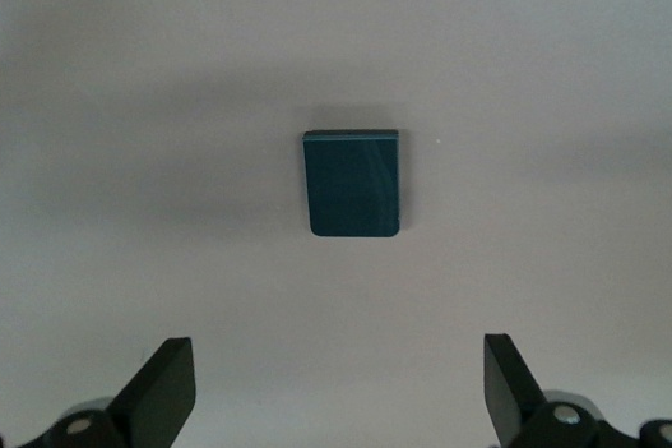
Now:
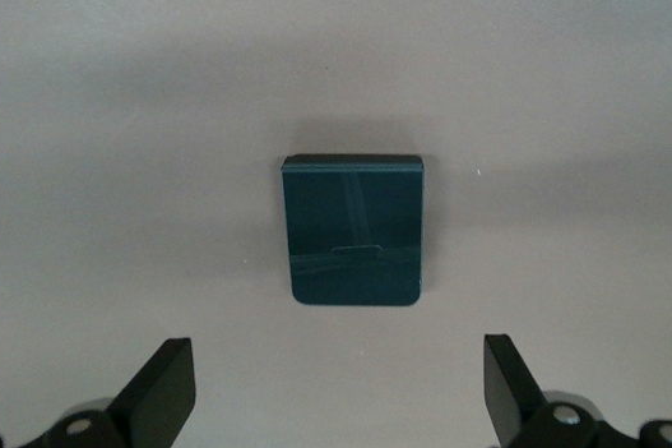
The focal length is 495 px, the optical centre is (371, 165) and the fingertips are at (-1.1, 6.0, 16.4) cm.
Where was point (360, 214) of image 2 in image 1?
[356, 171]
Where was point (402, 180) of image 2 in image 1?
[384, 146]
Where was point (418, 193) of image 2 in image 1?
[395, 155]
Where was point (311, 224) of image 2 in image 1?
[323, 178]
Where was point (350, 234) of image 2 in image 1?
[350, 185]
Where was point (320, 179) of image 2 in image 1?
[329, 147]
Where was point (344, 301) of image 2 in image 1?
[346, 233]
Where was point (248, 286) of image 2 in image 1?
[278, 225]
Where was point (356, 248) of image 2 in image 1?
[354, 195]
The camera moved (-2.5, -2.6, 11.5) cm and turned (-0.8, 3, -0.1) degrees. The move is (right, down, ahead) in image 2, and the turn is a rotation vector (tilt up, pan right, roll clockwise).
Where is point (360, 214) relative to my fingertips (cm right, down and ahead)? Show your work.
Same point in image 1: (356, 171)
Lens distortion: small
Without the rotation = (356, 171) rotated by (0.8, -3, 0.1) degrees = (330, 164)
Shift in y = 164 - 214 = -50 px
Pixels from centre = 164 - 165 = -1 px
Depth = (focal length * move down - pixels from centre * move ahead) / shift = (495 * (-2.6) - (-1) * 11.5) / (-50) = (-1287 - (-11.5)) / (-50) = -1275.5 / (-50) = 25.5 cm
Right of the camera = (x - centre x) * depth / focal length = (360 - 371) * 25.5 / 495 = -0.6 cm
Down from the camera = (y - centre y) * depth / focal length = (214 - 165) * 25.5 / 495 = 2.5 cm
From the fingertips = (right, down, depth) - fingertips = (-0.6, 2.5, 25.5) - (-1.1, 6.0, 16.4) = (0.5, -3.5, 9.1) cm
If I closed now, would that point be between the fingertips? no
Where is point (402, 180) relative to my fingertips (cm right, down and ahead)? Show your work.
Same point in image 1: (384, 146)
Lens distortion: small
Without the rotation = (384, 146) rotated by (0.8, -3, 0.1) degrees = (358, 139)
Shift in x = 358 - 402 = -44 px
Pixels from centre = 358 - 371 = -13 px
Depth = (focal length * move right - pixels from centre * move ahead) / shift = (495 * (-2.5) - (-13) * 11.5) / (-44) = (-1237.5 - (-149.5)) / (-44) = -1088 / (-44) = 24.7 cm
Right of the camera = (x - centre x) * depth / focal length = (402 - 371) * 24.7 / 495 = 1.5 cm
Down from the camera = (y - centre y) * depth / focal length = (180 - 165) * 24.7 / 495 = 0.7 cm
From the fingertips = (right, down, depth) - fingertips = (1.5, 0.7, 24.7) - (-1.1, 6.0, 16.4) = (2.6, -5.3, 8.3) cm
If I closed now, would that point be between the fingertips? no
